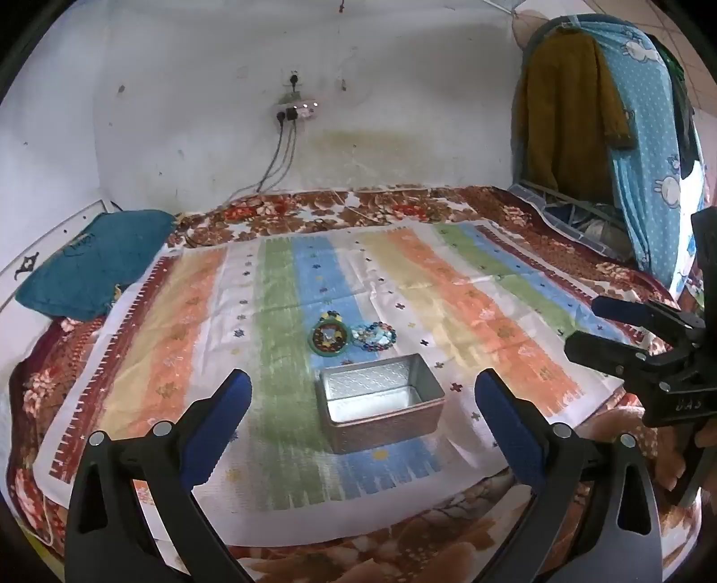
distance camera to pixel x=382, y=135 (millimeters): 1054
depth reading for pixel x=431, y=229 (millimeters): 967
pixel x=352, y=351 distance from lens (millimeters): 470
